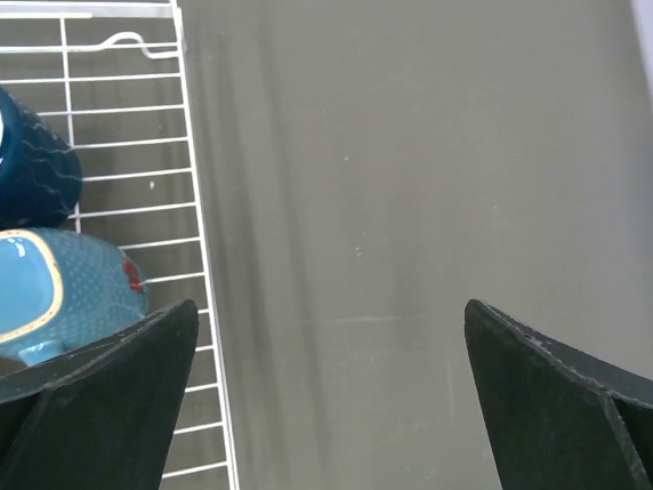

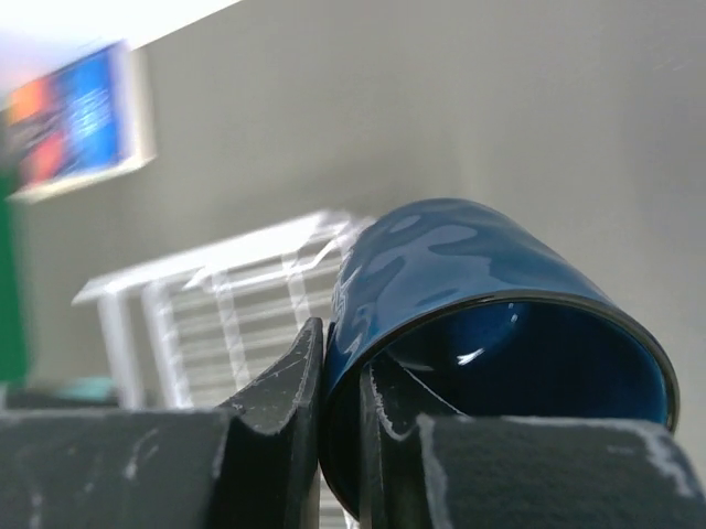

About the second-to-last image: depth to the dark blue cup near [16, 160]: 246 millimetres
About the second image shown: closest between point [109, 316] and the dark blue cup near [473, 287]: the dark blue cup near [473, 287]
